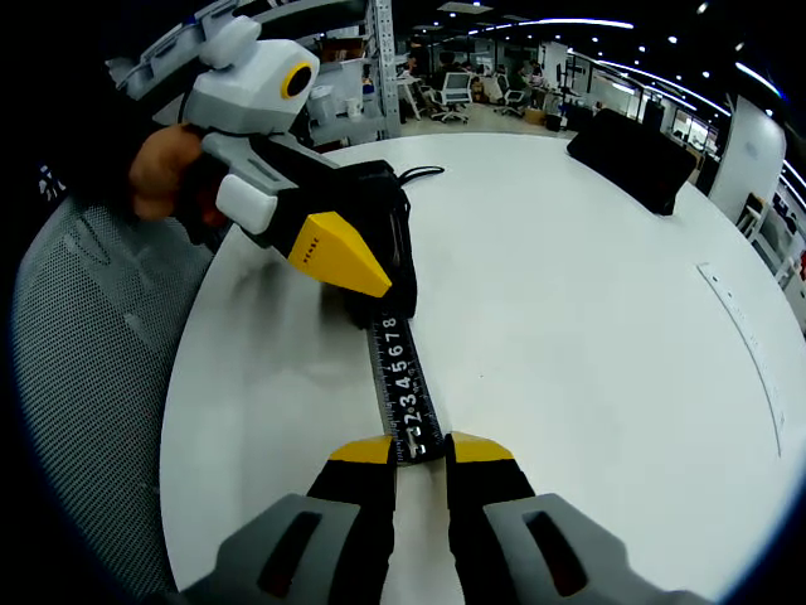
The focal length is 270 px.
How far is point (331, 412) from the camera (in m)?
0.14
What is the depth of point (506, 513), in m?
0.05
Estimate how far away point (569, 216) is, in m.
0.24
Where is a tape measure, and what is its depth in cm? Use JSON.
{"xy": [407, 409], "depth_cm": 11.6}
